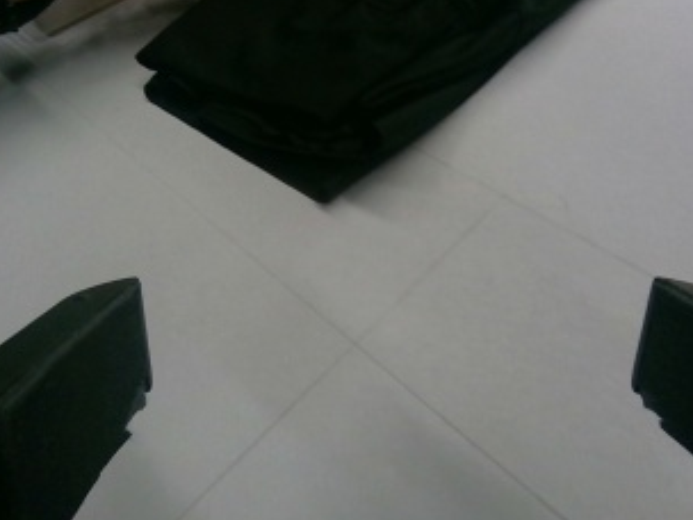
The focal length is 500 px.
Checking point 545,53 against point 561,222, the farther from the camera turns out to be point 545,53.
Relative to the camera, point 283,416 sits at a depth of 17 cm.
The real-world distance between point 545,53 and point 283,416 is approximately 23 cm.
From the lens, point 400,208 is about 22 cm away.
A straight line from point 379,19 to point 400,208 would be 12 cm long.
Point 12,76 appears at a camera distance of 32 cm.
Point 379,19 sits 27 cm from the camera.
